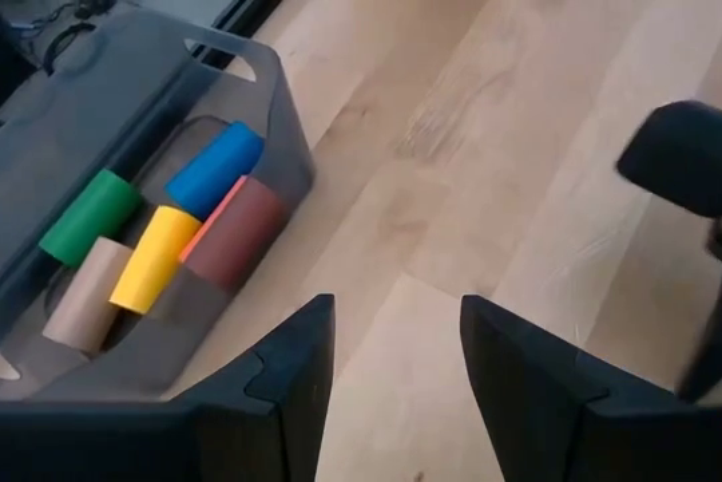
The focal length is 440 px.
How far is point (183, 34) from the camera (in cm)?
24.8
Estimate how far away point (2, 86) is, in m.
1.987
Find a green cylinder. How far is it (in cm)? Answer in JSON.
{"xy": [107, 201], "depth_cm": 26.8}
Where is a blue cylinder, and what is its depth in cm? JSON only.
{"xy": [199, 185], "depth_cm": 25.2}
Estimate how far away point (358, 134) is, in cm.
28.1
